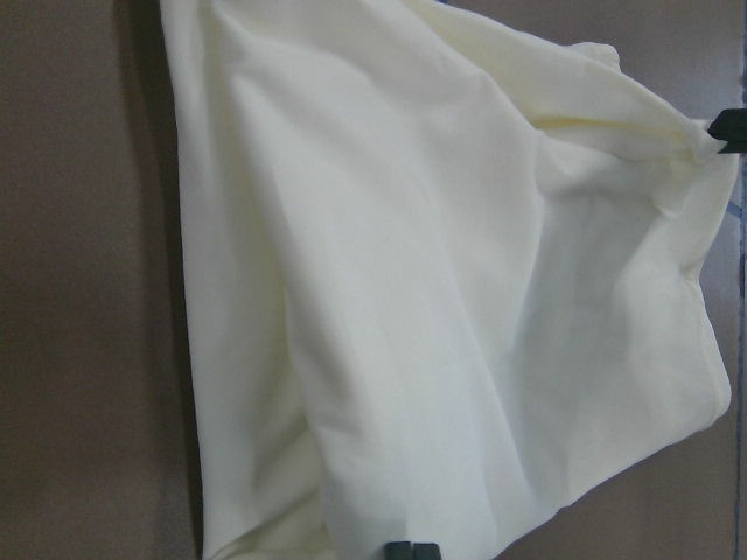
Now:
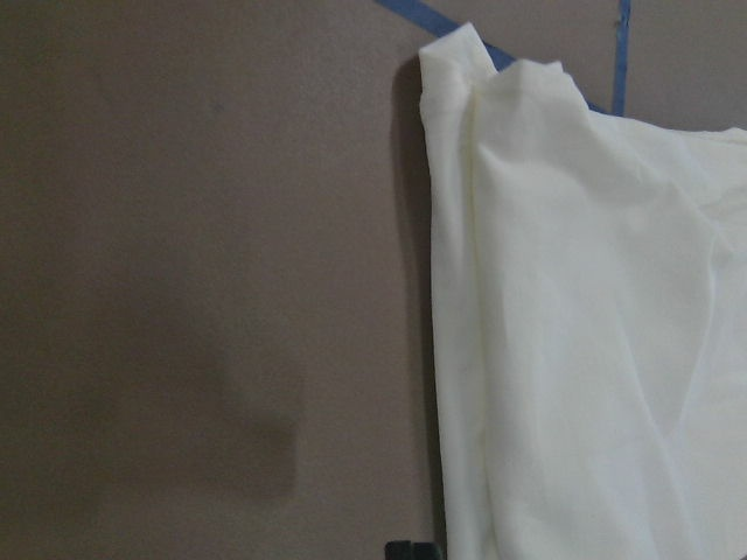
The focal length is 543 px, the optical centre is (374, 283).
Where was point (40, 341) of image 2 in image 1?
out of view
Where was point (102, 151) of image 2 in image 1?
out of view
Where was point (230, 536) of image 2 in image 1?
out of view
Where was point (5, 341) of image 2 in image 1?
out of view
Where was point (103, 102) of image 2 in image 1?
out of view
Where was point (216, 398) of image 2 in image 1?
out of view
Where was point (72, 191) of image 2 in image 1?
out of view
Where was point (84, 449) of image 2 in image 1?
out of view
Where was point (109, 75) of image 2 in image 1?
out of view
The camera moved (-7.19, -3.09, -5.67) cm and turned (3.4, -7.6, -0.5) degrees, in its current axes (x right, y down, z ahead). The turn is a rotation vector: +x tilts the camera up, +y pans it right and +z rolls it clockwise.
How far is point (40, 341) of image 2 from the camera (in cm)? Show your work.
Same point in image 1: out of view, so can't triangulate
Estimated depth ≈ 16.0 cm
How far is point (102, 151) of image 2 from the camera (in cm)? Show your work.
Same point in image 1: out of view, so can't triangulate
Estimated depth ≈ 17.1 cm
